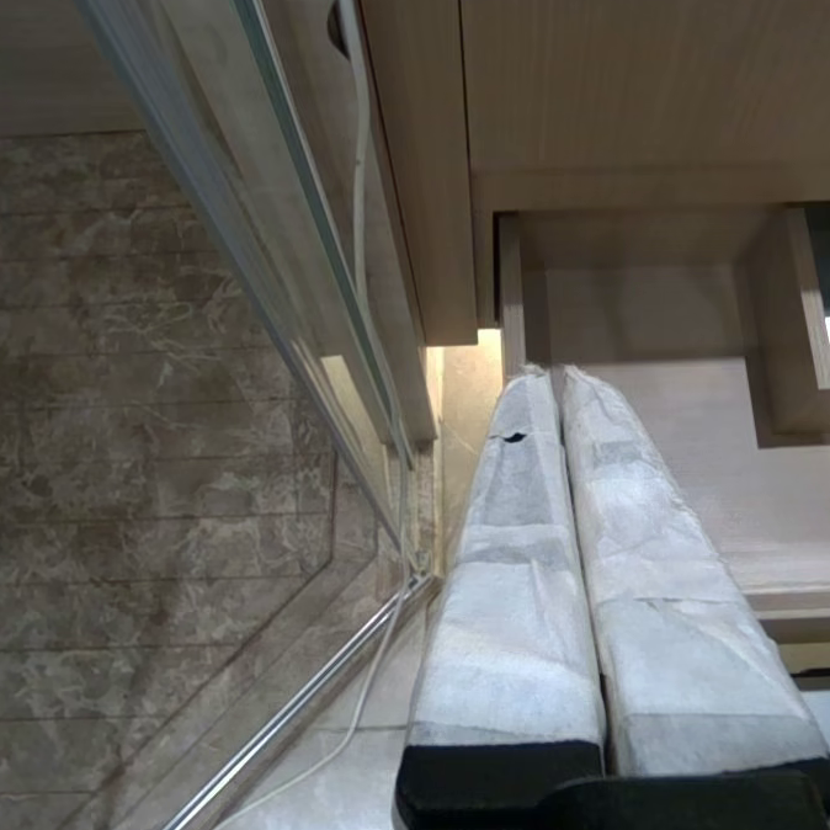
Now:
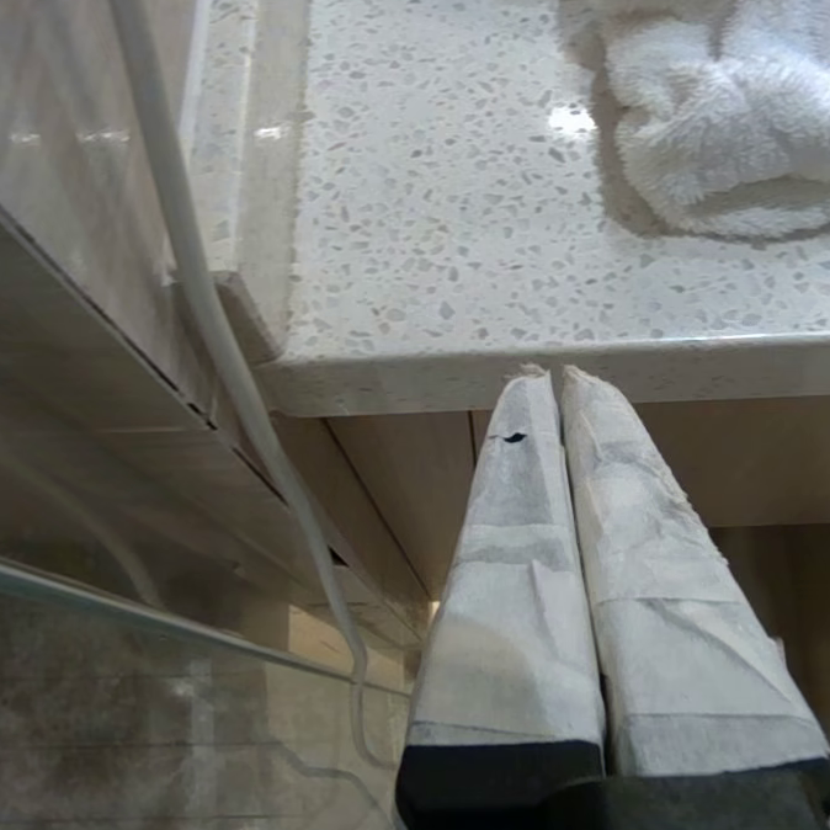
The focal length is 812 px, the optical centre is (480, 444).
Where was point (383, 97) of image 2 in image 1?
out of view
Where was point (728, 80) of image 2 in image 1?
out of view
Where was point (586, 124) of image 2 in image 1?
out of view
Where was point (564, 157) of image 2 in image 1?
out of view
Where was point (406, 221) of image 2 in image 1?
out of view
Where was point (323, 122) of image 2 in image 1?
out of view
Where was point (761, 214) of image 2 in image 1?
out of view
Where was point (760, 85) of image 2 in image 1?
out of view
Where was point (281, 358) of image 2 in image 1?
out of view
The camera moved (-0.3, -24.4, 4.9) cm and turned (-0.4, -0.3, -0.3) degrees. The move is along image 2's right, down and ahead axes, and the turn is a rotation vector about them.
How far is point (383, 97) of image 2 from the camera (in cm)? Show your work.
In image 1: out of view, so can't triangulate
Depth ≈ 29.4 cm
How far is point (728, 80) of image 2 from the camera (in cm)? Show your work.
In image 1: out of view, so can't triangulate
Depth ≈ 24.3 cm
